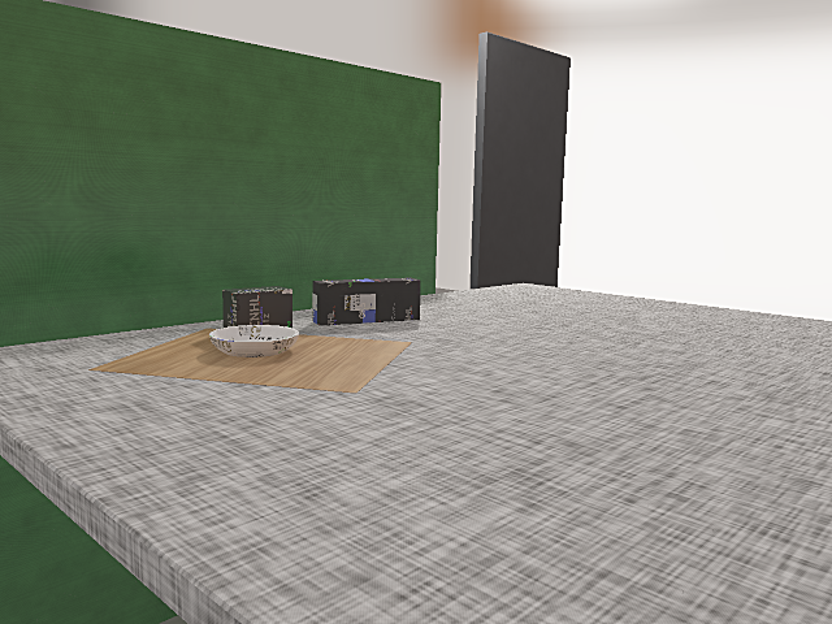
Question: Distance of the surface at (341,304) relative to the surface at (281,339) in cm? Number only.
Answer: 23.3

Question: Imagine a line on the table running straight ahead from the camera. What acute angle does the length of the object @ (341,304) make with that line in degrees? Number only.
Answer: 64

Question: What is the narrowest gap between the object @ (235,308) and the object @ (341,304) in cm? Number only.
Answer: 5.2

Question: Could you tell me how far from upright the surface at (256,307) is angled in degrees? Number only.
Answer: 0

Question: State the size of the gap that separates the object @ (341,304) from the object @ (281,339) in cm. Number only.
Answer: 13.1

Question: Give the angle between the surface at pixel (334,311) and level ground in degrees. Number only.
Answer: 90

